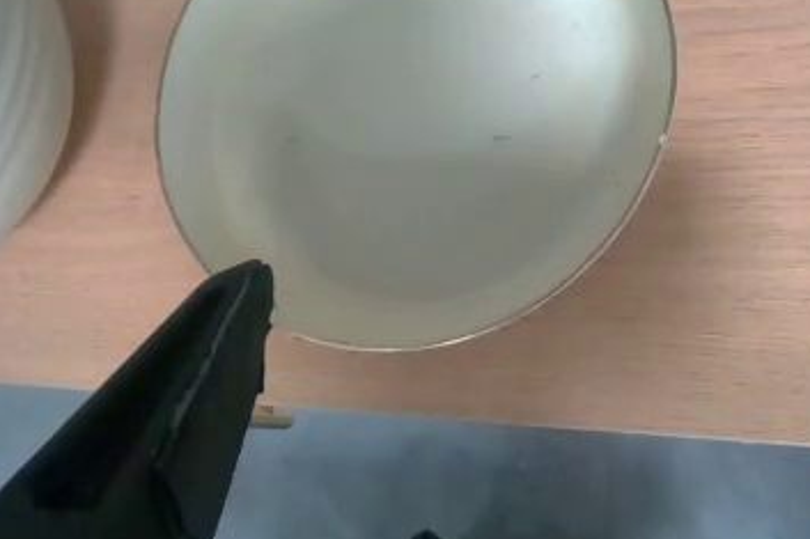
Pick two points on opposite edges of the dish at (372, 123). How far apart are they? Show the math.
Actual span ≈ 14.5 cm
Edge pixels: (157, 123), (668, 123)
Span in pixels = 668 − 157 = 511 px
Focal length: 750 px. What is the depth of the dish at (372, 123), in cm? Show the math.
Depth = focal length × actual span / span in pixels = 750 × 14.5 / 511 = 21.3 cm
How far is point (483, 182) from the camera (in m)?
0.223
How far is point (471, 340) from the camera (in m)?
0.211
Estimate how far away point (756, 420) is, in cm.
19.2
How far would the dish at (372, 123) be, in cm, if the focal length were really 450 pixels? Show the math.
Depth = focal length × actual span / span in pixels = 450 × 14.5 / 511 = 12.8 cm
